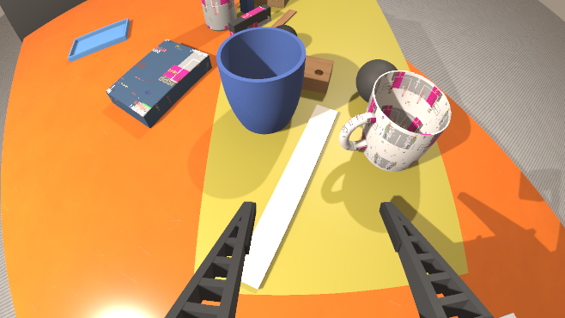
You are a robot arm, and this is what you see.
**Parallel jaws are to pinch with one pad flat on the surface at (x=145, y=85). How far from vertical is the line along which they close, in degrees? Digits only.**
0

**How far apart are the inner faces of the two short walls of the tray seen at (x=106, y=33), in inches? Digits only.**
4.7

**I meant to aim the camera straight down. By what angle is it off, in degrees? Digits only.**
30

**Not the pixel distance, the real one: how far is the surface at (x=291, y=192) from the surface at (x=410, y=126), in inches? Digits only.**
6.4

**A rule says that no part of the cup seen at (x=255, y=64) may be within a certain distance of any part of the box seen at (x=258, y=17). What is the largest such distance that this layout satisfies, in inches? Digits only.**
4.5

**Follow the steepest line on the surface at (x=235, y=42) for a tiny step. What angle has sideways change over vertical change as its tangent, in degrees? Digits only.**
1

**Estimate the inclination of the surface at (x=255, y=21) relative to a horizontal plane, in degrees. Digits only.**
90

